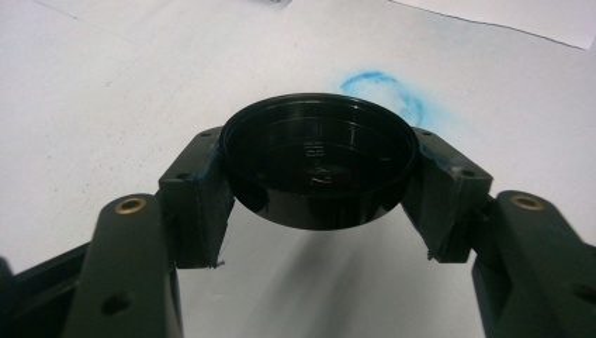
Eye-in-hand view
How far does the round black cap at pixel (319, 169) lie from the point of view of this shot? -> Roughly 9.3 cm.
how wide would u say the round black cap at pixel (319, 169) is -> 5.1 cm
